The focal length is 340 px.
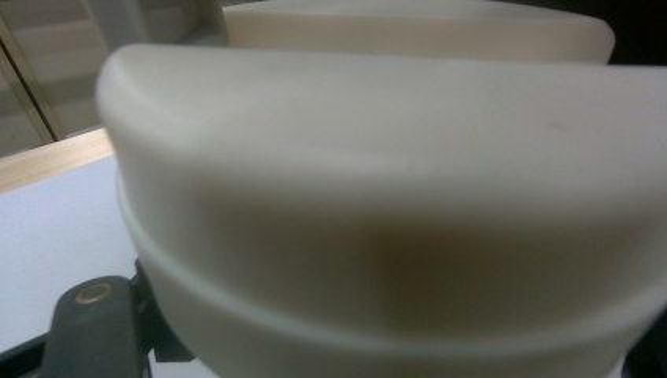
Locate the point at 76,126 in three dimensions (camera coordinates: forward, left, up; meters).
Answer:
(1.171, 0.891, 0.216)

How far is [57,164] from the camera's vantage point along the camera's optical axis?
0.887 ft

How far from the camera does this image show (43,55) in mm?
1032

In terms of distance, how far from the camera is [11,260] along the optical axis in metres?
0.16

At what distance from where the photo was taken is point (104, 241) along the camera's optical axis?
0.17m

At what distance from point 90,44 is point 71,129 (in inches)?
11.54

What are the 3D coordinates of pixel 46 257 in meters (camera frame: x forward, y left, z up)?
(0.166, 0.141, -0.033)

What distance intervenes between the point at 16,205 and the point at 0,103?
1.16 metres

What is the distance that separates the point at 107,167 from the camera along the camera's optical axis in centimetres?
22.9

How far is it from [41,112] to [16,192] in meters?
1.17

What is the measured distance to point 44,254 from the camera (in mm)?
167

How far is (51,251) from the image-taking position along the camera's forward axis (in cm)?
16.9

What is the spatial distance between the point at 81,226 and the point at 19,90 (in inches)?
47.37

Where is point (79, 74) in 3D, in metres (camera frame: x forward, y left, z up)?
(1.120, 0.841, 0.379)

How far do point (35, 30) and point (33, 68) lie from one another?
0.357ft

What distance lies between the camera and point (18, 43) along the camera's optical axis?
980 millimetres

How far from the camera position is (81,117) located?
46.07 inches
